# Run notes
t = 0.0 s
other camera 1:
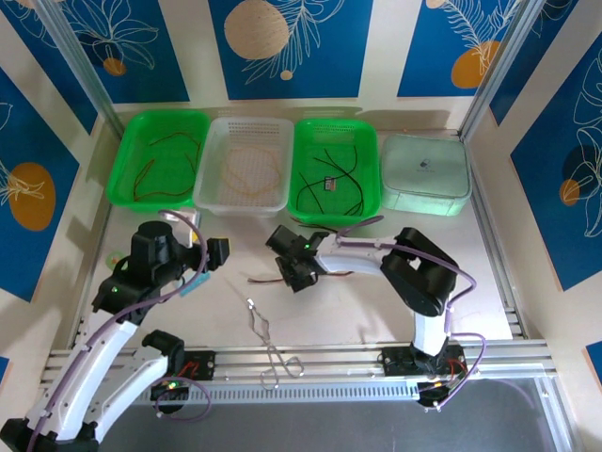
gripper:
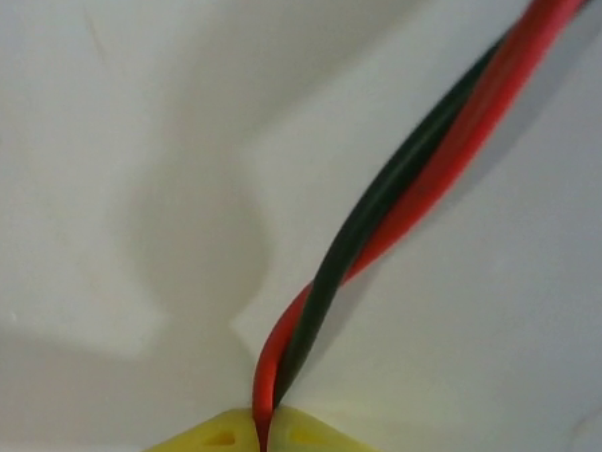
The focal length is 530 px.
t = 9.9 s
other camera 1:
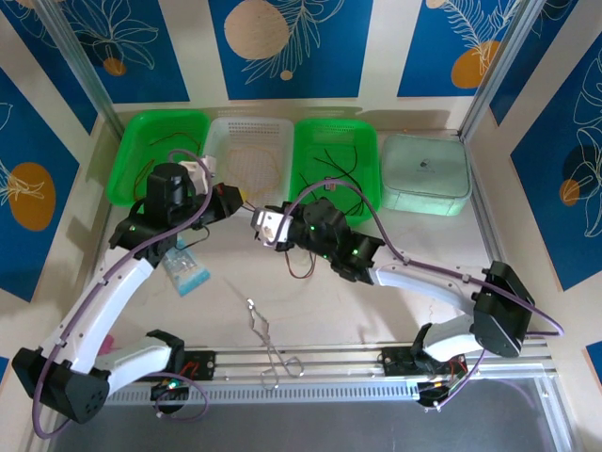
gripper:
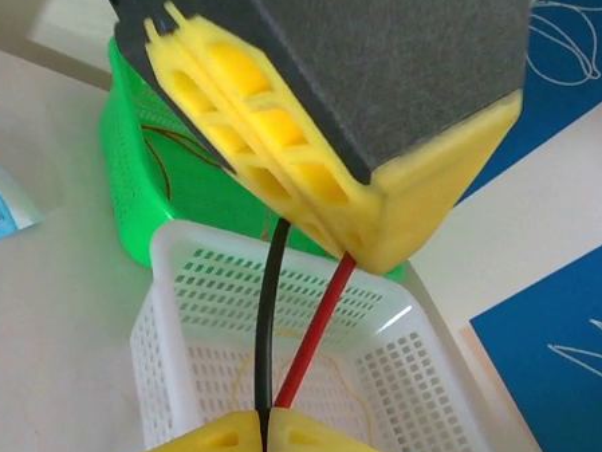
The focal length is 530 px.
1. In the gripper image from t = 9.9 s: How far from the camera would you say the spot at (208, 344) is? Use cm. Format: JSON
{"answer_cm": 46.2}
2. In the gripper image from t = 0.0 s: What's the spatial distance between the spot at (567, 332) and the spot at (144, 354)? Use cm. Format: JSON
{"answer_cm": 6.6}
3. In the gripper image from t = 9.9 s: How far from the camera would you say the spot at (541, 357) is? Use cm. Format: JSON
{"answer_cm": 55.2}
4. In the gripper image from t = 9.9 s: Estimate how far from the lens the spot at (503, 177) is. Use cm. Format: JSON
{"answer_cm": 61.2}
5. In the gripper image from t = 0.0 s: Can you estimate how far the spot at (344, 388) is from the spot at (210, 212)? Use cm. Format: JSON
{"answer_cm": 3.6}
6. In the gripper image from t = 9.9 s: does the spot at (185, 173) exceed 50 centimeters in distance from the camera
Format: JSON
{"answer": true}
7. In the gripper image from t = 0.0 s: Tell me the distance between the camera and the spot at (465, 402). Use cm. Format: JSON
{"answer_cm": 8.0}
